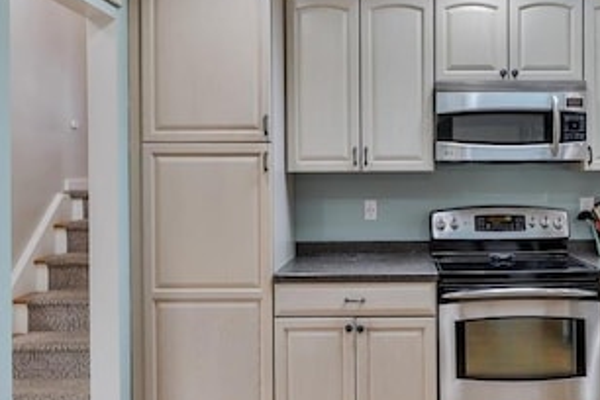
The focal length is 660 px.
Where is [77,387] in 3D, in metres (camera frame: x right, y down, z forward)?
(-1.15, 0.99, 3.70)

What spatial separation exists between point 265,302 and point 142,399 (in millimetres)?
712

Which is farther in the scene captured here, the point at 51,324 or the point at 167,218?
the point at 51,324

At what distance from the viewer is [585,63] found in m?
3.15

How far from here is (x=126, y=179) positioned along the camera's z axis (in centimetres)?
308

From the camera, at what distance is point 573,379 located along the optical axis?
2.86 meters

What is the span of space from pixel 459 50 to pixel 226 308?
5.57ft

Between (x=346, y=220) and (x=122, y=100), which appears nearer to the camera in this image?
(x=122, y=100)

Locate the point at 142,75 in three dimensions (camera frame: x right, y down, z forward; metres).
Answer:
(-0.70, -0.57, 3.09)

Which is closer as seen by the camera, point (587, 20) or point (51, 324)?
point (587, 20)

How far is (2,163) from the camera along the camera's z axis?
2160mm

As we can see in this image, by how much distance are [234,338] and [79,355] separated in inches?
45.9

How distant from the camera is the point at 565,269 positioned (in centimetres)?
288

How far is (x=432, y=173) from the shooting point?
3.57 m

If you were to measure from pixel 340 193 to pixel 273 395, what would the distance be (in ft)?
3.74

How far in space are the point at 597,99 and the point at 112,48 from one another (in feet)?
7.60

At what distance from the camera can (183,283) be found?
3108 mm

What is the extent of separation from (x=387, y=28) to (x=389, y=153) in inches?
24.9

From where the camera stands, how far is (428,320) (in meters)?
2.95

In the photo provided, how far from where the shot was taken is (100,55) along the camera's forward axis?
301 centimetres

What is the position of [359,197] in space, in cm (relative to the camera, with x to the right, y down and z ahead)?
(34, -2, 362)
